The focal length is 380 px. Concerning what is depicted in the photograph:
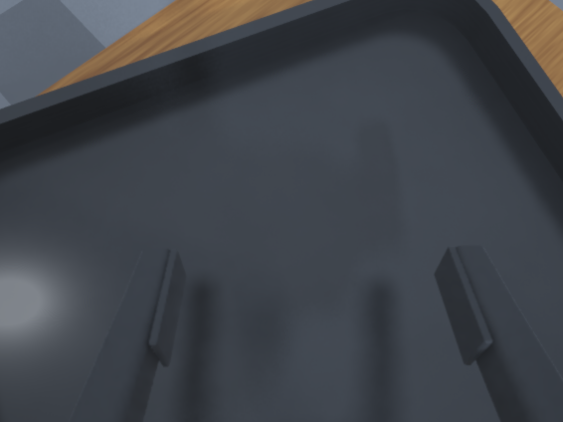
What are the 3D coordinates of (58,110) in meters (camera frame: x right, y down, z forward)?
(-0.099, -0.044, 0.167)

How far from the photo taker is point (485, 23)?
0.189m

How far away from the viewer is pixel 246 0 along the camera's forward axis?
209 millimetres

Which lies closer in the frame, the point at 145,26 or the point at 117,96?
the point at 117,96

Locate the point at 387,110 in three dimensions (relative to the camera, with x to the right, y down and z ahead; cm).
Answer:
(5.3, -5.0, 19.0)

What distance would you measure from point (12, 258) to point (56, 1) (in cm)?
14.1

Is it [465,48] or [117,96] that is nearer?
[117,96]

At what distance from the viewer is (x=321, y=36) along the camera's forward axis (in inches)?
7.89

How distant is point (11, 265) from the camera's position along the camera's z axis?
0.529ft

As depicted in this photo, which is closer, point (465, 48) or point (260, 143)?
point (260, 143)

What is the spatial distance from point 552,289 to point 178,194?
0.172 meters

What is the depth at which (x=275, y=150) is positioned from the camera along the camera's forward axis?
0.181 m

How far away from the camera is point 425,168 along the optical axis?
18.2 cm

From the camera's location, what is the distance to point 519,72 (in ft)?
0.596

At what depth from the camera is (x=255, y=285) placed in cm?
16.3

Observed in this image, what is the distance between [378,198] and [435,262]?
0.038 meters

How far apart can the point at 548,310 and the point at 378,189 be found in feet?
0.293
